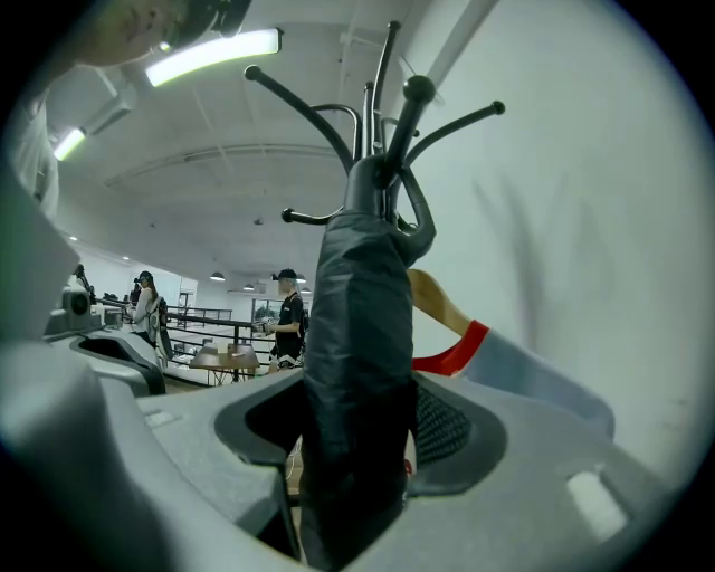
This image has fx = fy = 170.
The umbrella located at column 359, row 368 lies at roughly 0.079 m from the camera.
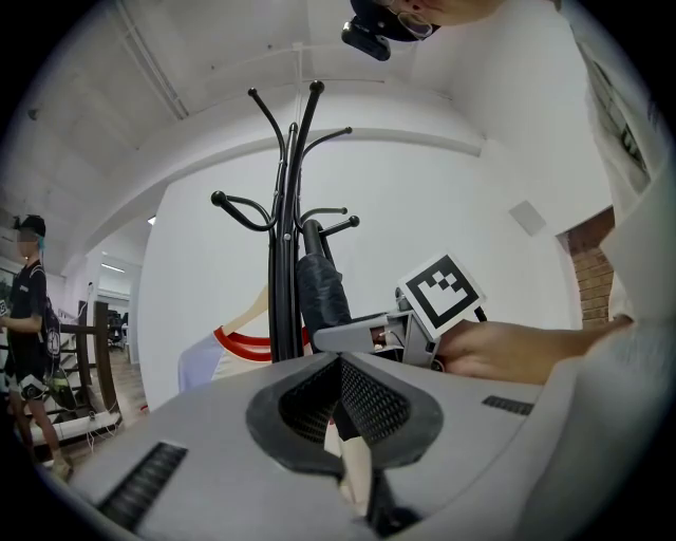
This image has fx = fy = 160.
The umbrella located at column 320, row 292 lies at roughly 0.208 m from the camera.
